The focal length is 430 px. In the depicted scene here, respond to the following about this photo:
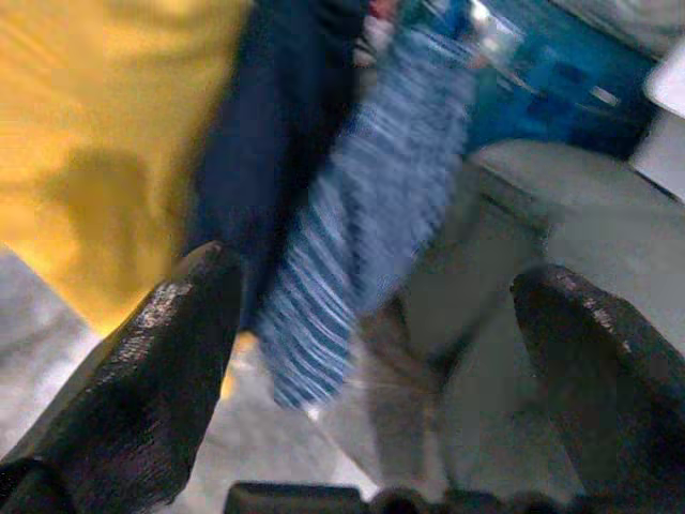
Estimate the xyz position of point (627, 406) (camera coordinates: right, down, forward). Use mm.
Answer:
(44, 24, 68)

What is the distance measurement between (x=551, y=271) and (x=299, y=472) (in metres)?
0.749

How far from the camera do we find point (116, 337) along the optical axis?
6.6 cm

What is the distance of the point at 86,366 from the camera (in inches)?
2.47

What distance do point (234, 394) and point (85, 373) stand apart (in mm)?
794

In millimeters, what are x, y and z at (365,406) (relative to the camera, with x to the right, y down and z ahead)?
(46, 301, 851)

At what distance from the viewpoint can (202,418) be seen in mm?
80

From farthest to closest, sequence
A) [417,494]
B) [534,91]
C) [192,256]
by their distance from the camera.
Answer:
[534,91], [192,256], [417,494]

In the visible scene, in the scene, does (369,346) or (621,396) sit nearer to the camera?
(621,396)

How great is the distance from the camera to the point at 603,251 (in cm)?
48.4

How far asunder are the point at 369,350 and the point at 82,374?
90.2 centimetres

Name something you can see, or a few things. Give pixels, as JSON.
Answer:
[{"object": "striped garment", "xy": [364, 235]}]

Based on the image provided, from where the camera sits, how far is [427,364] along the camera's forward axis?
0.936m

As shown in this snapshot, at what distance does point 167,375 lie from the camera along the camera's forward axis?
65 mm

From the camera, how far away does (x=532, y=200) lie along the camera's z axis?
583 mm

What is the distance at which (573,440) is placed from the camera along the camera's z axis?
82 millimetres

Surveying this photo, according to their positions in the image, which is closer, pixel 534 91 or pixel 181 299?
pixel 181 299

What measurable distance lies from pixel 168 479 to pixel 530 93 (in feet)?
2.499
